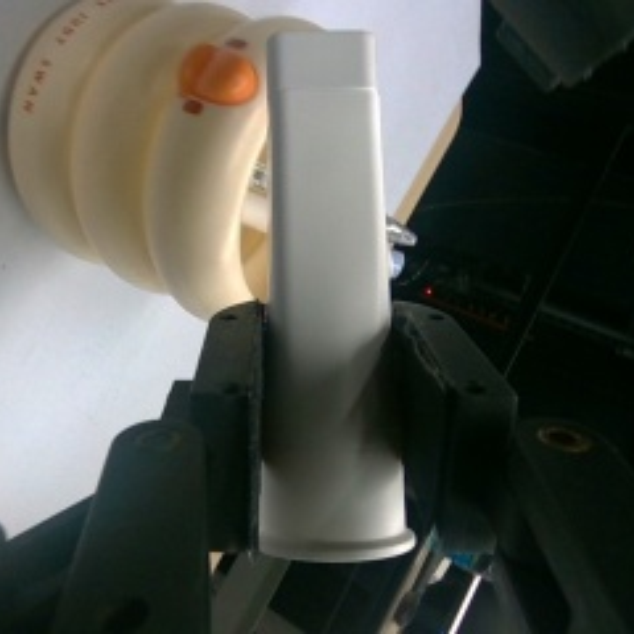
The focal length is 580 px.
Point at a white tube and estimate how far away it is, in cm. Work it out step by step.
Position in the image: (334, 487)
Opposite edges: (336, 35), (336, 561)
Size in the image = 561 - 35 = 526 px
Actual size ≈ 7.8 cm
Distance from the camera = focal length · actual size / size in the image = 580 · 7.8 / 526 = 8.6 cm
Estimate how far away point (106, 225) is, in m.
0.18
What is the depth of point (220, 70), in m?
0.15
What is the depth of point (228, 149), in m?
0.15
